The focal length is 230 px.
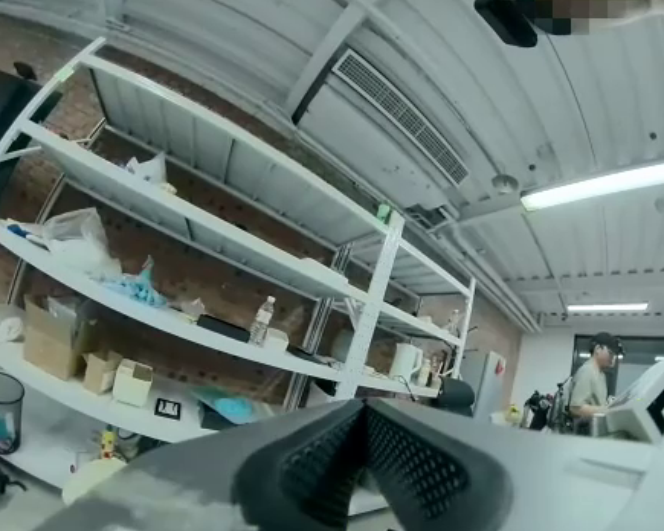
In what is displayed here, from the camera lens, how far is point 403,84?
1.355 metres

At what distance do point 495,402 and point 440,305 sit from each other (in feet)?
4.168

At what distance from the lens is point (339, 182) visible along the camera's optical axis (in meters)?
1.937

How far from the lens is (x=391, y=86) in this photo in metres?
1.218

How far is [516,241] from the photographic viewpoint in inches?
89.74

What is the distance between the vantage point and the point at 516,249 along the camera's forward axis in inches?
94.22

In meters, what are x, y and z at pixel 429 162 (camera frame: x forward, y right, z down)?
(1.589, 0.724, -0.795)

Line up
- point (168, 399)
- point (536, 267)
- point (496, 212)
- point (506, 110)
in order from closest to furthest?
1. point (168, 399)
2. point (506, 110)
3. point (496, 212)
4. point (536, 267)

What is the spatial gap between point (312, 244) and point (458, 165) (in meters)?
1.275

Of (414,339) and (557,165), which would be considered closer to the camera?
(557,165)

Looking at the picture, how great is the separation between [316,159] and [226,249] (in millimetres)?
1101

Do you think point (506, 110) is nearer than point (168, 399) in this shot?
No

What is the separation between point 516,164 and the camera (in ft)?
4.855

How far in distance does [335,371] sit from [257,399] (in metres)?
0.749

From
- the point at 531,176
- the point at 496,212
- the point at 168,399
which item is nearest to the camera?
the point at 168,399

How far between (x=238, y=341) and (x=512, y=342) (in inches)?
187.40

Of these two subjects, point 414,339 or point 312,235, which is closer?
point 312,235

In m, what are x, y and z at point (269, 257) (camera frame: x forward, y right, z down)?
(0.934, -0.255, -0.035)

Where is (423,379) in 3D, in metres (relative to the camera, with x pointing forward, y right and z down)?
(1.420, 0.631, 0.796)

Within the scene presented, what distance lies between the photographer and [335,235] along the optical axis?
1.629 meters

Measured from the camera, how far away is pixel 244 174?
1271mm

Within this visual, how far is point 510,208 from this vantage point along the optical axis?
1674 millimetres

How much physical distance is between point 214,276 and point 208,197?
1.692 ft
